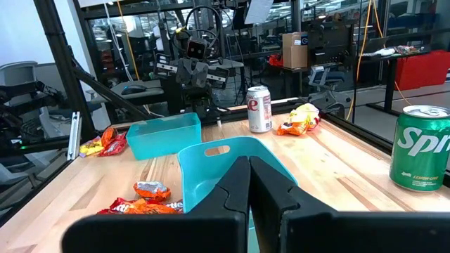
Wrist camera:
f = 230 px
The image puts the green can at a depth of 318 mm.
